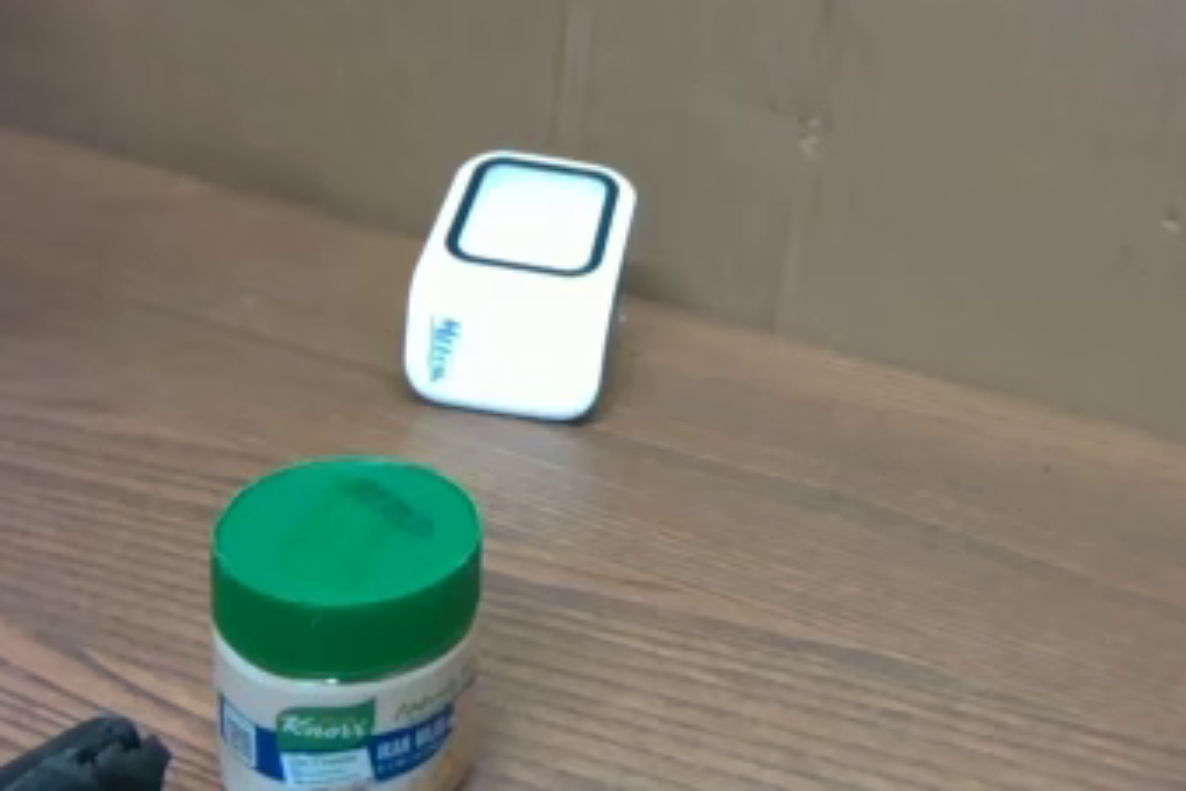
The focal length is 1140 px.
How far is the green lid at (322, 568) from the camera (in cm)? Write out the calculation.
Real size: about 5.9 cm
Opposite edges: (215, 568), (477, 568)
Apparent size = 477 - 215 = 262 px
Distance = focal length * real size / apparent size = 1140 * 5.9 / 262 = 25.7 cm
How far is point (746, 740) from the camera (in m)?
0.359
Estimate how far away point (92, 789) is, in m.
0.085
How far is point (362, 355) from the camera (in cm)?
55.4
